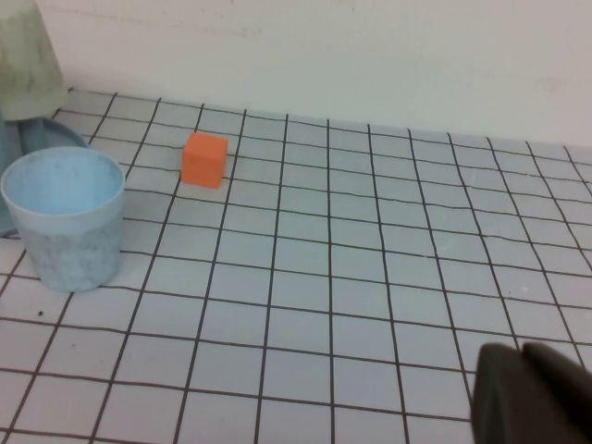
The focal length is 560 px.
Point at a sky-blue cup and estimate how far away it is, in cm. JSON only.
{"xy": [62, 193], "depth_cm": 36.8}
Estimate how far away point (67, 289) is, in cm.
35.5
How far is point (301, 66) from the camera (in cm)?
51.3
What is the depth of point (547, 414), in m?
0.085
